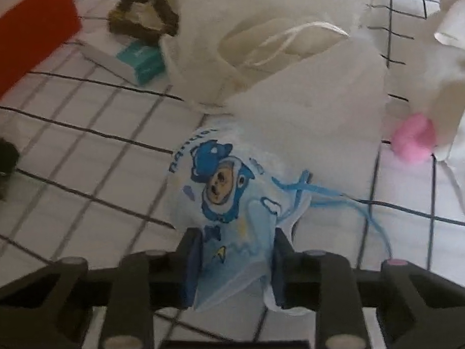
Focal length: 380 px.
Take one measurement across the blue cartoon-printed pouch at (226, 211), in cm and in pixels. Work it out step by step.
Real size ≈ 5.9 cm
Opposite edges: (174, 226), (305, 191)
Size in the image = √((305 - 174)² + (226 - 191)²) = 136 px
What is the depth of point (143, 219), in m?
0.208
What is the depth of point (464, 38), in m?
0.173
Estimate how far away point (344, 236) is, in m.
0.192
